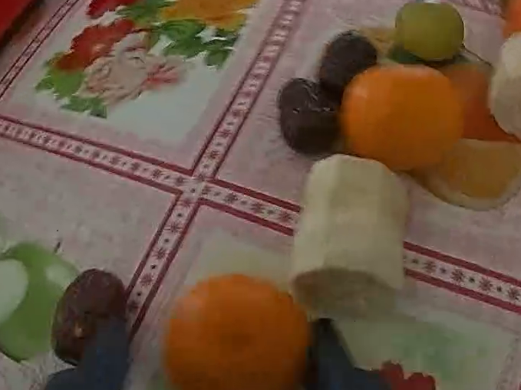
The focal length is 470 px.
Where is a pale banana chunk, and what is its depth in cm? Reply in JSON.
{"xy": [354, 208], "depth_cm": 11.6}
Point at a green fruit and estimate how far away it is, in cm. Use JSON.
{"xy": [430, 32], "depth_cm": 15.0}
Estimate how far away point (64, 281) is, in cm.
15.2
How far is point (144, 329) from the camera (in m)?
0.14
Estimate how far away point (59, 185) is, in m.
0.17
